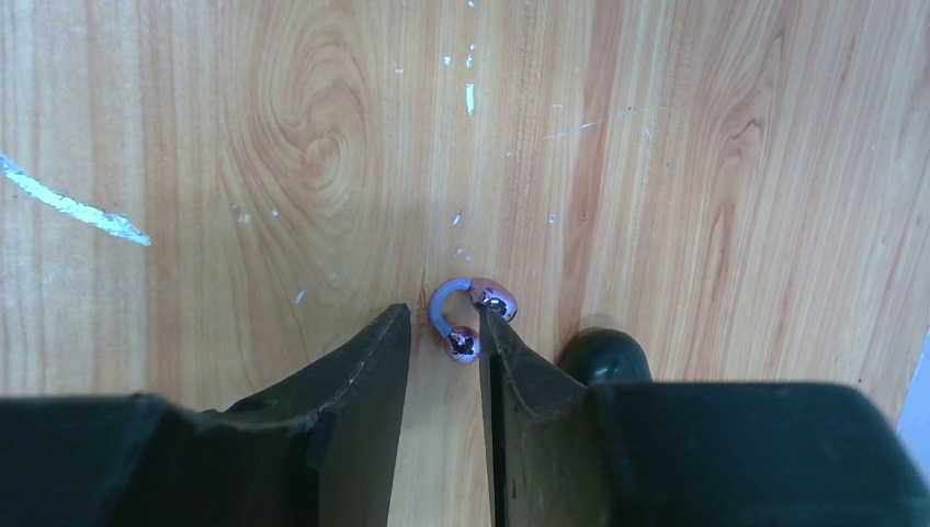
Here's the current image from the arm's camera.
Would the glossy purple earbud at (492, 296) remain out ahead of the end effector after it moves 1.1 in forward? Reply YES or NO. NO
What is the lateral distance, with direction, from the gripper tips to the glossy purple earbud at (492, 296)? right by 0.7 in
